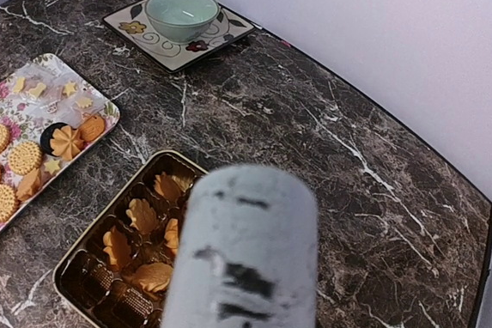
Is the floral tray at (24, 112) to the left or right of the gripper in the image?
A) right
B) left
B
State which way the round cookie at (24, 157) must move sideways for it to be horizontally centred in the photo.
A) left
B) right
B
Does 50 cm of forward motion overshoot the floral tray at (24, 112), in terms of where the gripper's fingertips end up?
A) Yes
B) No
A
